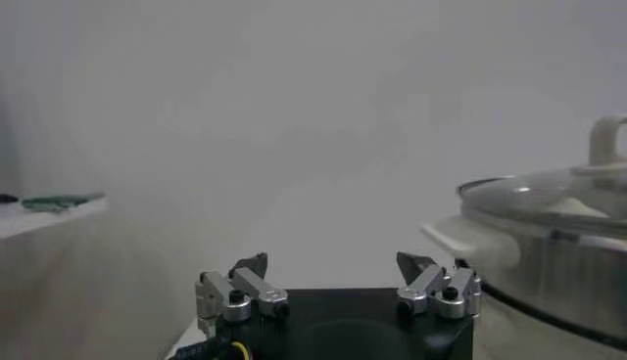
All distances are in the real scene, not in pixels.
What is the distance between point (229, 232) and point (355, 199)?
24.0 cm

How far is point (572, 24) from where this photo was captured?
0.546 metres

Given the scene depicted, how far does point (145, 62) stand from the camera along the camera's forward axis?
1.844 ft

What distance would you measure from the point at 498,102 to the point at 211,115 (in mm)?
507

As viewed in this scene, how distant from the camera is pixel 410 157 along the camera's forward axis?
575 millimetres

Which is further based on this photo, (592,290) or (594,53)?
(594,53)

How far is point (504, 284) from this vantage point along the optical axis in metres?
0.238

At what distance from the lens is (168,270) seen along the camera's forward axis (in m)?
0.609

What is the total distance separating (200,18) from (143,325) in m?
0.584

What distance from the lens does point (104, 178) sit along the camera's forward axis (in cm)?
58.9

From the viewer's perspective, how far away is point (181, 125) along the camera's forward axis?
0.576 m

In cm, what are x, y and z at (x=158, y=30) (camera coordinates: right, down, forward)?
(-27.6, -26.5, 55.5)

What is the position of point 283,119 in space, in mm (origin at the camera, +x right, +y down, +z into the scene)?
(-58, -112, 571)

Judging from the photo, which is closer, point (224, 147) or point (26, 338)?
point (224, 147)

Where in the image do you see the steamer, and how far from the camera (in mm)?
(558, 264), 200 mm

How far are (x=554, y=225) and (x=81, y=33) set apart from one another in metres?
0.724

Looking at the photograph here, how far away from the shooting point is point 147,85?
1.862 feet
